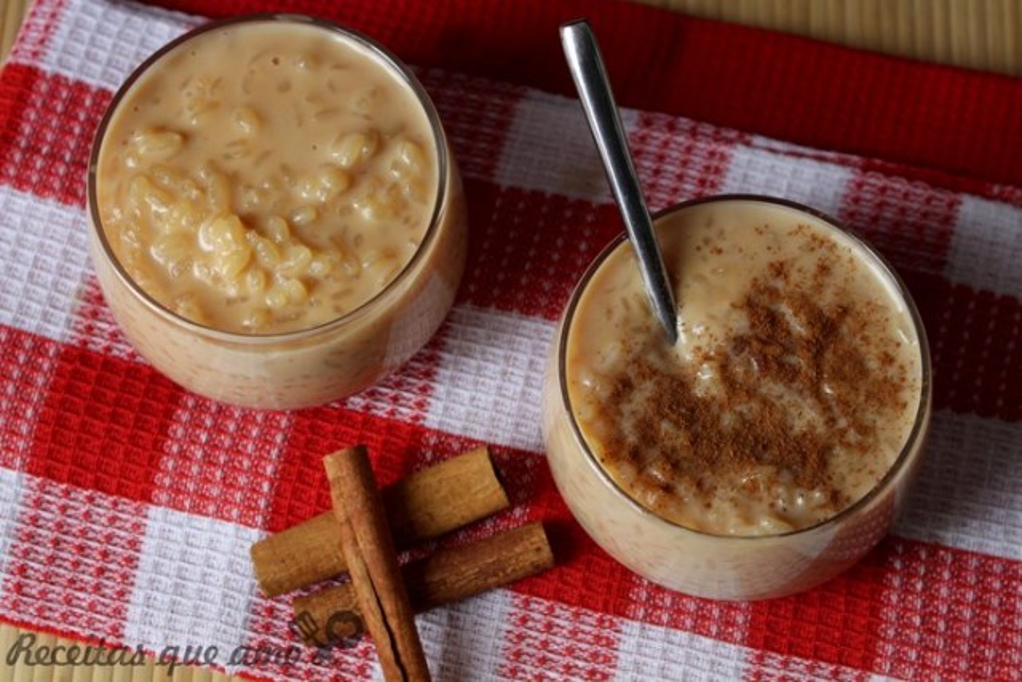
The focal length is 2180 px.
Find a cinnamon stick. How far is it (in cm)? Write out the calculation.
Position in the image: (438, 580)
Edges: (297, 618), (546, 545)
Size in the image = √((546 − 297)² + (618 − 545)²) = 259 px
Physical size ≈ 6.6 cm
Depth = focal length × physical size / size in the image = 2180 × 6.6 / 259 = 55.6 cm
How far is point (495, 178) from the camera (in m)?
0.597
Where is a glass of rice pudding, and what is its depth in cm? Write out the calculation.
Position in the image: (738, 403)
Edges: (649, 575), (831, 221)
Size in the image = √((831 − 649)² + (575 − 221)²) = 398 px
Physical size ≈ 9.5 cm
Depth = focal length × physical size / size in the image = 2180 × 9.5 / 398 = 52.0 cm
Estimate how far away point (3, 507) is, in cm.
56.3
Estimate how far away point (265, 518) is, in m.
0.566
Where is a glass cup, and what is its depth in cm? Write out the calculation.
Position in the image: (719, 550)
Edges: (556, 479), (920, 451)
Size in the image = √((920 − 556)² + (479 − 451)²) = 365 px
Physical size ≈ 8.7 cm
Depth = focal length × physical size / size in the image = 2180 × 8.7 / 365 = 52.0 cm
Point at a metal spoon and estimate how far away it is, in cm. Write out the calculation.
Position in the image: (618, 166)
Edges: (570, 23), (676, 339)
Size in the image = √((676 − 570)² + (339 − 23)²) = 333 px
Physical size ≈ 7.9 cm
Depth = focal length × physical size / size in the image = 2180 × 7.9 / 333 = 51.7 cm
